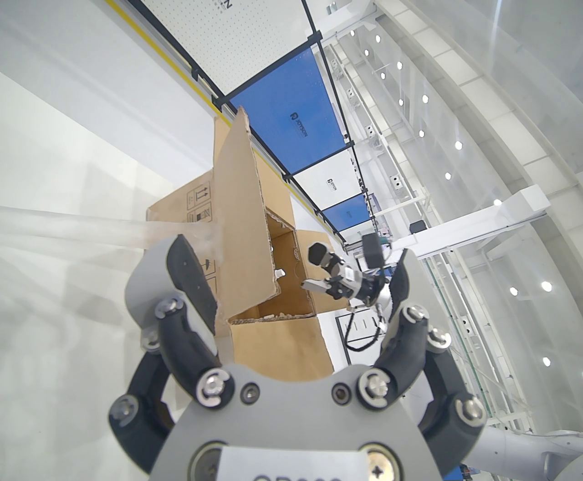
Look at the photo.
(1) How far is the spot at pixel column 470, row 300 from where the picture was taken, in meters?
Solution: 5.71 meters
(2) Give the depth of the spot at pixel column 433, row 221 relative to the camera. Report lengths in meters.
Solution: 6.09 meters
(3) Can you tell how far the spot at pixel column 296, row 164 is from the camera, in meters?
Solution: 3.17 meters
